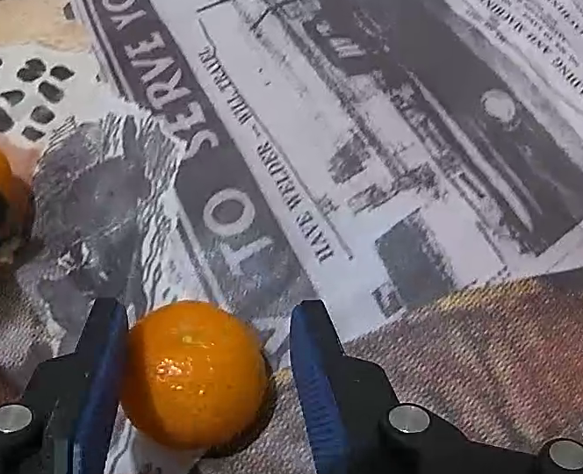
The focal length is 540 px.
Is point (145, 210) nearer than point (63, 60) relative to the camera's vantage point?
Yes

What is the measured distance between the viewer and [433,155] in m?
0.171

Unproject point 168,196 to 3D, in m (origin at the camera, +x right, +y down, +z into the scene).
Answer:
(-0.039, -0.013, 0.168)

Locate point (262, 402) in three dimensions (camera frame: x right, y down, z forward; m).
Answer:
(-0.006, 0.040, 0.129)

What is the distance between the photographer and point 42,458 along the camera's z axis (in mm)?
70

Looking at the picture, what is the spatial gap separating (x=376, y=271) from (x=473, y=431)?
5.3 cm

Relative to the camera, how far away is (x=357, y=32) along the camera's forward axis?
19.8cm

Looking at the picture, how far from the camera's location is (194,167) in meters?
0.172

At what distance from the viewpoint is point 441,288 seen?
0.151m

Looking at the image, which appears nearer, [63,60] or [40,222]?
[40,222]

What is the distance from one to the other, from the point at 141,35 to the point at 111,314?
137mm

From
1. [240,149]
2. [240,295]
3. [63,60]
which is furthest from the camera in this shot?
[63,60]

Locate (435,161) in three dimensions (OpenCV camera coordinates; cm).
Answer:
(4.7, -2.4, 17.0)

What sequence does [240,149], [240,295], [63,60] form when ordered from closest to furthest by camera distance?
[240,295] < [240,149] < [63,60]

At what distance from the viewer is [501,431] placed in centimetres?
13.2

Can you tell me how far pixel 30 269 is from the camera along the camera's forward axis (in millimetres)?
155

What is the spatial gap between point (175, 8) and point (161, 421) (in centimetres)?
16.7

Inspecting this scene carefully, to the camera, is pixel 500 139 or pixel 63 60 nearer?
pixel 500 139

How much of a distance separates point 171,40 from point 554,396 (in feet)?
0.599

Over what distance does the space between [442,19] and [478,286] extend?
0.113 meters

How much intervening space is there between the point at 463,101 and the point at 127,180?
0.119m

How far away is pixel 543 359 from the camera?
14.0 cm

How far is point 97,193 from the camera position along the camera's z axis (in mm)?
168
